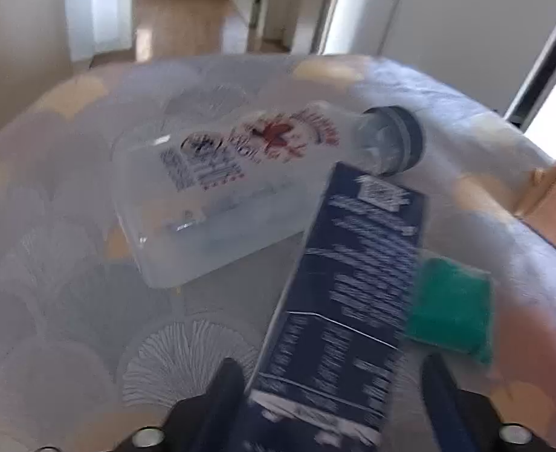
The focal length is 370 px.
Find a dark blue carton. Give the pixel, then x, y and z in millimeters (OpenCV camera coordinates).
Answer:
[336, 319], at (16, 26, 102)

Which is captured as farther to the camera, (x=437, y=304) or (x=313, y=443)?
(x=437, y=304)

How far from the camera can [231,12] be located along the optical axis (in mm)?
2459

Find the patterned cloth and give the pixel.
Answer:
[3, 295]

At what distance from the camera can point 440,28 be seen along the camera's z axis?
771 millimetres

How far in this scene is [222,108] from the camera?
0.240m

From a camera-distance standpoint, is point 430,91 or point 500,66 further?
point 500,66

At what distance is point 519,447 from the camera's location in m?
0.056

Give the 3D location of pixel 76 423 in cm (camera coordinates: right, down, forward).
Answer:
(-8.4, 7.4, 11.7)

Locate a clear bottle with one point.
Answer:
(227,192)

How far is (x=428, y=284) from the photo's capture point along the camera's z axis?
0.149m

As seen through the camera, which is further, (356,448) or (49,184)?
(49,184)

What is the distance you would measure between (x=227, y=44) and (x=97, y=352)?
2270 mm

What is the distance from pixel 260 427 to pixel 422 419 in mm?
87

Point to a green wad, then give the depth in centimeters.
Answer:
(451, 313), 13.9 centimeters

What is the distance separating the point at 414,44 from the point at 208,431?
3.450 ft

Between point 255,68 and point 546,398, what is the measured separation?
0.294 m

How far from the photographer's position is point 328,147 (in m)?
0.163

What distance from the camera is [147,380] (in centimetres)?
13.3

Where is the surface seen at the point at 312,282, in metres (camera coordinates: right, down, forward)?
(0.010, 0.017, 0.108)

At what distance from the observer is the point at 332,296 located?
0.106 m
